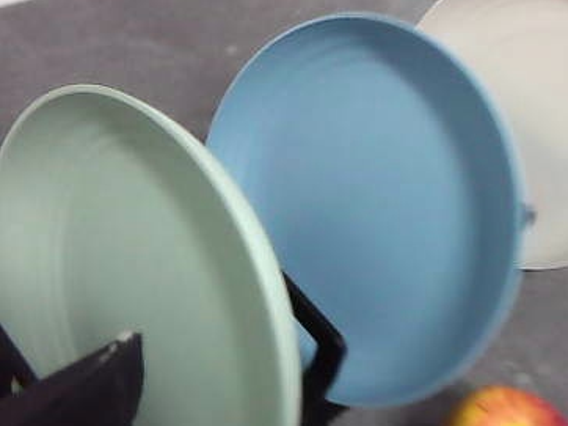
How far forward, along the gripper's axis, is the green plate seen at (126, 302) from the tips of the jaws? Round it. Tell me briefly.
Still 17cm.
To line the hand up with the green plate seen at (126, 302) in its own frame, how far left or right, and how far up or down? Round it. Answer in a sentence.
You'd move 12cm left and 8cm down.
